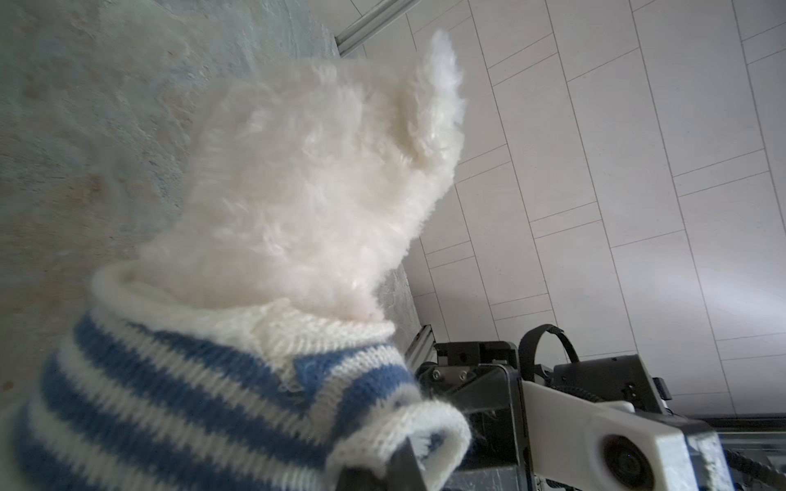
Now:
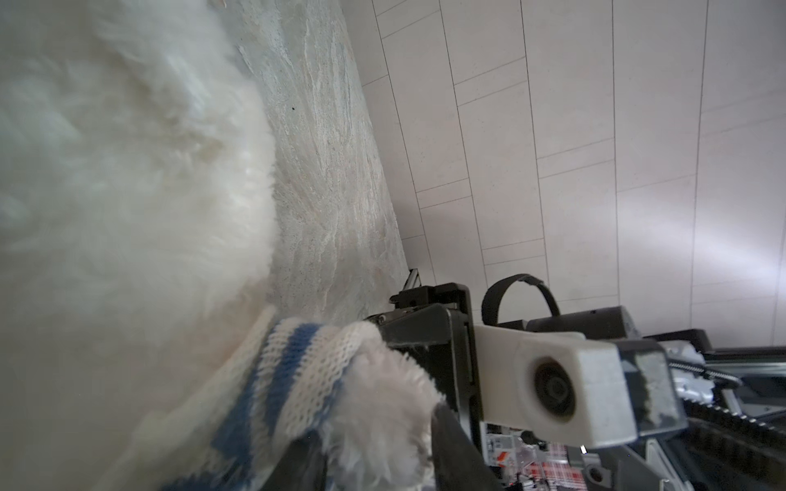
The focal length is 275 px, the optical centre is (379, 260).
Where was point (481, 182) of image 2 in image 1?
[482, 243]
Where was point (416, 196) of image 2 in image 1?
[426, 257]
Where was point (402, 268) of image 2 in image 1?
[413, 322]
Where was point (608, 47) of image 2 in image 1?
[575, 132]
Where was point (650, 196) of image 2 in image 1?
[644, 251]
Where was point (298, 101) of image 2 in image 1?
hidden
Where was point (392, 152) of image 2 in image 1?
hidden
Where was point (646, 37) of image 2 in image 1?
[605, 123]
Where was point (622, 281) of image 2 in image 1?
[636, 334]
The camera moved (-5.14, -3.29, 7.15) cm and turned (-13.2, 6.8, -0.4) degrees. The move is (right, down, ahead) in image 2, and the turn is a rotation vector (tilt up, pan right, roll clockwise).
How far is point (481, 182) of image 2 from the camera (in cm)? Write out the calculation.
Same point in image 1: (482, 243)
Lens distortion: small
Corrected for the turn = (482, 243) rotated by (13.2, -6.8, 0.4) degrees = (450, 180)
Parallax in x = 450 - 481 = -31 px
Pixels from centre = 450 - 379 = 71 px
Depth = (focal length * move right - pixels from centre * move ahead) / parallax = (275 * (-5.14) - 71 * 7.15) / (-31) = (-1413.5 - 507.65) / (-31) = -1921.15 / (-31) = 62.0 cm
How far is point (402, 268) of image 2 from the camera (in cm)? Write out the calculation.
Same point in image 1: (413, 322)
Lens distortion: small
Corrected for the turn = (413, 322) rotated by (13.2, -6.8, 0.4) degrees = (379, 257)
Parallax in x = 379 - 402 = -23 px
Pixels from centre = 379 - 379 = 0 px
Depth = (focal length * move right - pixels from centre * move ahead) / parallax = (275 * (-5.14) - 0 * 7.15) / (-23) = (-1413.5 - 0) / (-23) = -1413.5 / (-23) = 61.5 cm
